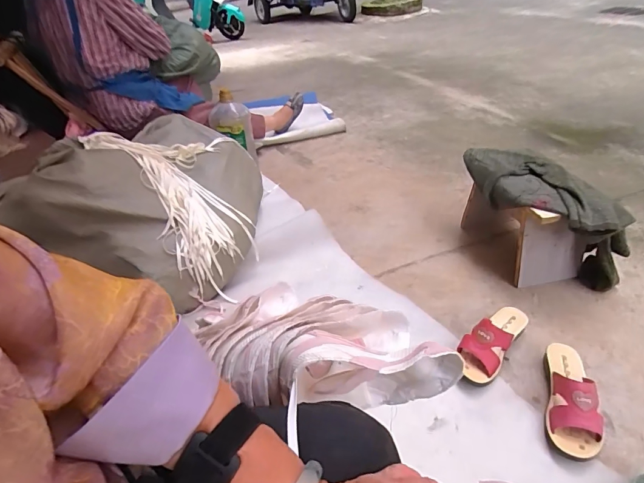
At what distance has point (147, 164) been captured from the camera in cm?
100.7

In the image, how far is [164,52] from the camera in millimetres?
1315

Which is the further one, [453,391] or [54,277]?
[453,391]

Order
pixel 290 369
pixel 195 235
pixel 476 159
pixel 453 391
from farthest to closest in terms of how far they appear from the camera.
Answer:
pixel 476 159 → pixel 195 235 → pixel 453 391 → pixel 290 369

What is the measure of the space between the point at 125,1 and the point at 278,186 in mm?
749

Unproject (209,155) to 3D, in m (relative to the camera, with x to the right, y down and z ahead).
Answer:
(-0.330, -0.252, 1.128)

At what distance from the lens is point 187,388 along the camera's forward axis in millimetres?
253

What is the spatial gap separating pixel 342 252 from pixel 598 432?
2.362 ft

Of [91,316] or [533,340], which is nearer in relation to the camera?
[91,316]

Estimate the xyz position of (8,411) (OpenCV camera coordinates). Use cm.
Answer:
(-15.7, 8.5, 19.4)

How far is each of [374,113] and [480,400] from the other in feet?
5.43

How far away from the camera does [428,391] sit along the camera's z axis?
499 mm

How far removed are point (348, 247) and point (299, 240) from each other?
0.15m

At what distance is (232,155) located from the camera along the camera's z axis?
3.846ft

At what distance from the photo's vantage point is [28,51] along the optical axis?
4.132 ft

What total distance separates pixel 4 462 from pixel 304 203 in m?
1.24

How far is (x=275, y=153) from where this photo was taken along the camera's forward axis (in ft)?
5.85

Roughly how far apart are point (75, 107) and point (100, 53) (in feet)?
0.65

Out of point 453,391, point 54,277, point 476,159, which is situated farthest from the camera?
point 476,159

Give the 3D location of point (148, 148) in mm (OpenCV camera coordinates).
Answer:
(-473, -252, 1046)

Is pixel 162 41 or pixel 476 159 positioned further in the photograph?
pixel 162 41

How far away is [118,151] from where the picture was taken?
99.2 centimetres

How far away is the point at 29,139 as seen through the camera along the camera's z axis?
216.3 cm
